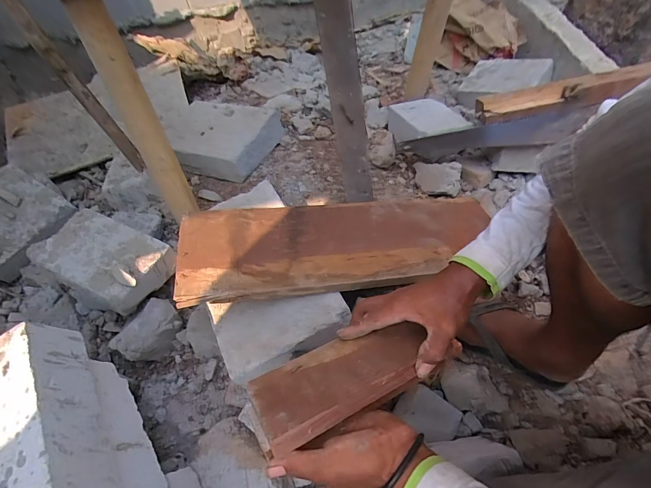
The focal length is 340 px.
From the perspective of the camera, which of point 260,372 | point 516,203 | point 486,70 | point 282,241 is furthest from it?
point 486,70

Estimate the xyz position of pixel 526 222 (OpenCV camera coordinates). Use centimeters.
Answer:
(22.2, -2.3, 37.5)

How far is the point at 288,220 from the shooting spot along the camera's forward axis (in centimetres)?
60.3

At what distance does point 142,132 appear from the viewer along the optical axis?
2.021 feet

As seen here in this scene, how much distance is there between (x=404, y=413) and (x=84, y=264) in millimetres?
568

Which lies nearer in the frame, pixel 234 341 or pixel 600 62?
pixel 234 341

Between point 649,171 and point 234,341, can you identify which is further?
point 234,341

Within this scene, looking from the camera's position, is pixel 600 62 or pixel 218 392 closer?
pixel 218 392

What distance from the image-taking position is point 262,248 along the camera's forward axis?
1.817ft

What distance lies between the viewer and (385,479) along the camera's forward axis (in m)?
0.282

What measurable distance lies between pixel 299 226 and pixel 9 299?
0.663m

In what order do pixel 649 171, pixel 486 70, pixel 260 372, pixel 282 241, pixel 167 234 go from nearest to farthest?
pixel 649 171 < pixel 260 372 < pixel 282 241 < pixel 167 234 < pixel 486 70

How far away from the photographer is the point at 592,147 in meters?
0.247

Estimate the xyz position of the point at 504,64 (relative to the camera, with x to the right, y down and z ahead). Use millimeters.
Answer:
(546, -548, 1034)

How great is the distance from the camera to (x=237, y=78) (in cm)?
112.7

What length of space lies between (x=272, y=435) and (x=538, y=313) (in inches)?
22.07

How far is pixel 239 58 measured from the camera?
1304 mm

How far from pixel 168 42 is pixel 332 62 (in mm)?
853

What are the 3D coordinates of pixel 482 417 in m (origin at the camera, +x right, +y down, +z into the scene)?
(0.244, 0.271, 0.528)

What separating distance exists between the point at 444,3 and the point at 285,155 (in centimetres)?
51.3

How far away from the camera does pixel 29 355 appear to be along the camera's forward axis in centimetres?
34.7

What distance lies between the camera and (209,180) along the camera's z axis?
2.867 feet

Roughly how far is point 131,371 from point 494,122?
3.036ft
